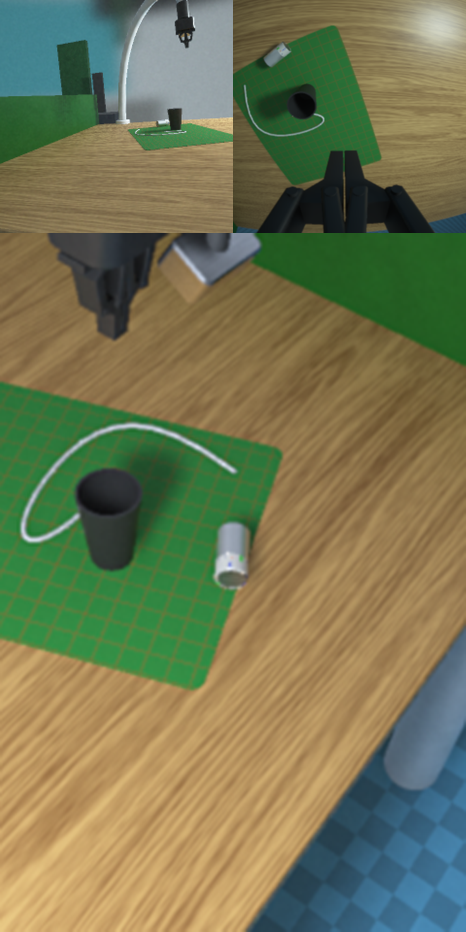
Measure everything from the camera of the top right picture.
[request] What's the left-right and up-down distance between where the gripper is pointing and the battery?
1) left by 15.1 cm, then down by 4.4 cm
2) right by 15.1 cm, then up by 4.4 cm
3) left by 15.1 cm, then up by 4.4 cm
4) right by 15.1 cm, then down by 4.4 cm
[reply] 3
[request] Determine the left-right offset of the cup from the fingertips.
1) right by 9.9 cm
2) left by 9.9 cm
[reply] 2
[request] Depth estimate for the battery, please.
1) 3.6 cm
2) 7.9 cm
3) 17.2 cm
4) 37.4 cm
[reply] 4
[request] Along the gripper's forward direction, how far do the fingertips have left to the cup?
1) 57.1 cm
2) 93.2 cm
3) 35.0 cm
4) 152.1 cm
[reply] 3
